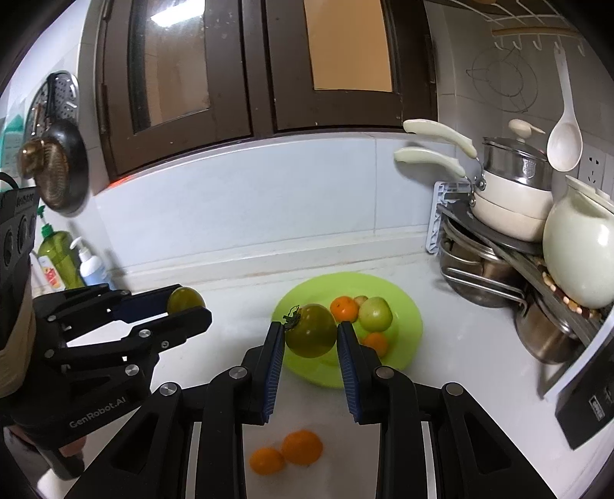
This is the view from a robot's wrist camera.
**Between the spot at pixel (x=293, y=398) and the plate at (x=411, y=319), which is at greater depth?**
I think the plate at (x=411, y=319).

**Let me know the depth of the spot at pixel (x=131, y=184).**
It's roughly 33.8 centimetres from the lens.

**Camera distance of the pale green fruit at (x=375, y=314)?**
The depth is 29.9 centimetres.

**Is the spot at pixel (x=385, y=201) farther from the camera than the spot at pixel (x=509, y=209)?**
yes

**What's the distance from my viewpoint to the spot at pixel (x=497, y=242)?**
26.4 centimetres.

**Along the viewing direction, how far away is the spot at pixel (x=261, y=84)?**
About 33.7 centimetres.

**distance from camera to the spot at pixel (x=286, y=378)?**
27.4 centimetres or so.

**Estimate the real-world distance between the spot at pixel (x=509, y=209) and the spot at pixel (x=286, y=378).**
Best guess: 39.5 centimetres.

